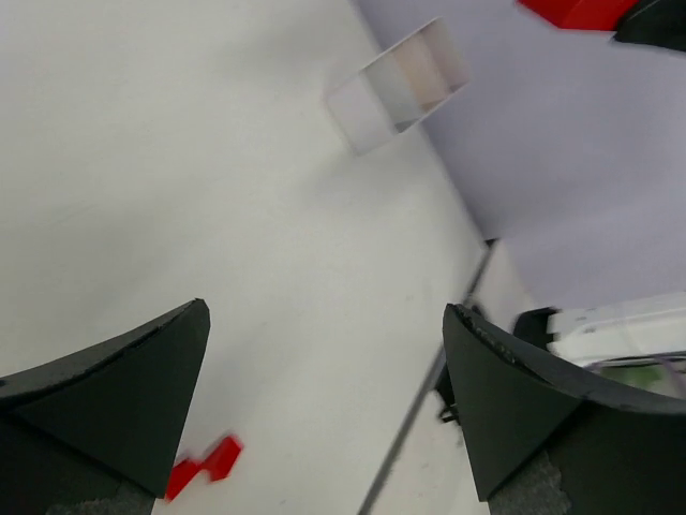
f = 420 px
far object point 177,58 vs point 205,401: point 177,58
shallower of point 163,386 and point 55,335: point 163,386
estimated depth of point 148,49: 15.1in
point 143,401/point 123,308 farther from lens: point 123,308
distance from point 123,308 to point 143,401: 9.6in
